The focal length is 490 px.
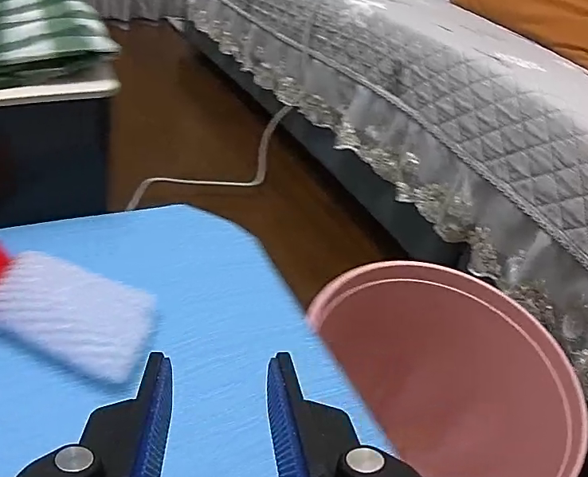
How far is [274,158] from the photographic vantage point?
1.12 metres

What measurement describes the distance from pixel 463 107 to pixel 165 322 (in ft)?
1.86

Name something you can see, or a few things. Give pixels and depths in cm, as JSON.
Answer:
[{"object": "white pack", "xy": [70, 323], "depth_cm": 22.9}, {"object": "blue table", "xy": [205, 283], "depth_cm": 31.0}]

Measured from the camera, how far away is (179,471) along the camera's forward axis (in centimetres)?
20.6

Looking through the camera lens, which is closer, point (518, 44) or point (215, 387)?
point (215, 387)

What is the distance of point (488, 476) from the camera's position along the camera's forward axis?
41.8 cm

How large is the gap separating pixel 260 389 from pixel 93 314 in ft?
0.32

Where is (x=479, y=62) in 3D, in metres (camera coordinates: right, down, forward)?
(0.276, -0.253, 0.649)

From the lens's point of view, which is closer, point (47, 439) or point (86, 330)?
point (47, 439)

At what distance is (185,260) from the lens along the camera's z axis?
0.32 metres

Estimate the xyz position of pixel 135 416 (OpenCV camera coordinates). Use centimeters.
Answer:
(-2.9, 3.3, 8.4)

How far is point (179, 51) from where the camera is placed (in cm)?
167.7

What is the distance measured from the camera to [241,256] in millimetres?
341

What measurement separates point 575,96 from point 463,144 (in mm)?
196

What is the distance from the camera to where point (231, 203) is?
0.94 metres

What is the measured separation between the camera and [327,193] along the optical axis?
1.04 m

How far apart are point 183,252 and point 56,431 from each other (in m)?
0.16

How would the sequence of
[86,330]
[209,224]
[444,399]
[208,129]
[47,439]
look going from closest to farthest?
1. [47,439]
2. [86,330]
3. [209,224]
4. [444,399]
5. [208,129]
